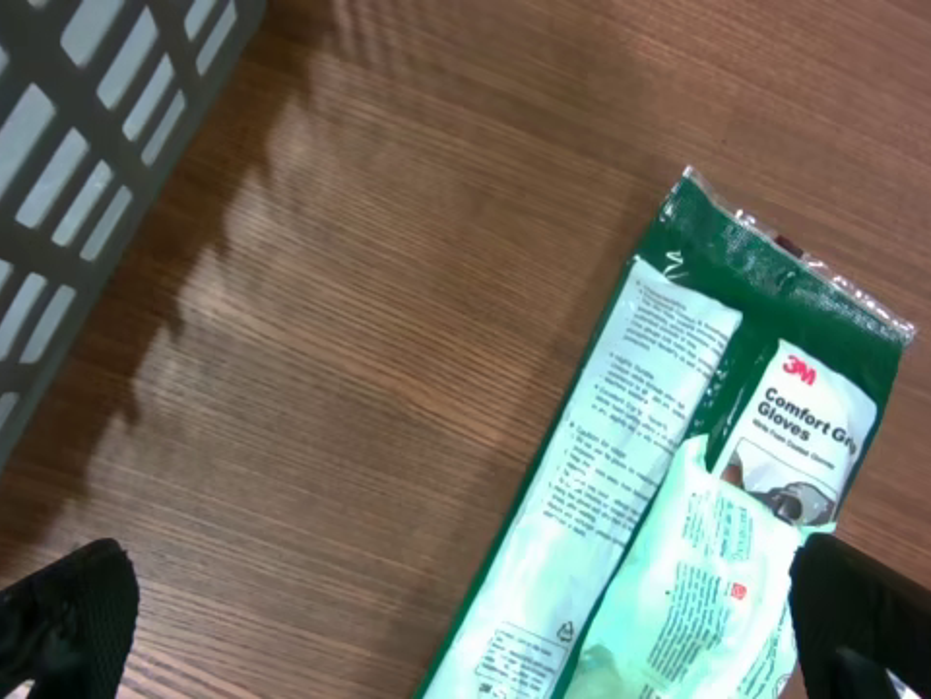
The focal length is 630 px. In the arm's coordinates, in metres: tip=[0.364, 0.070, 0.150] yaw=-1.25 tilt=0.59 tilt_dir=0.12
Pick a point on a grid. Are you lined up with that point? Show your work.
Grid: at (26, 103)
Where the gripper would land: (408, 483)
Offset right in the image ≈ -0.089 m
Offset up in the image ≈ 0.090 m
Image right, in the arm's axes = (cos(yaw), sin(yaw)) = (cos(-1.25), sin(-1.25)) = (0.315, -0.949)
Image up, in the arm's axes = (-sin(yaw), cos(yaw)) = (0.949, 0.315)
Move = offset right × image right + offset up × image up = -0.089 × (0.315, -0.949) + 0.090 × (0.949, 0.315) = (0.057, 0.113) m
New position = tip + move = (0.364, 0.070) + (0.057, 0.113) = (0.421, 0.183) m
Distance to move = √(0.057² + 0.113²) = 0.127 m
Lined up (within 0.02 m)? 0.127 ≥ 0.02, so no
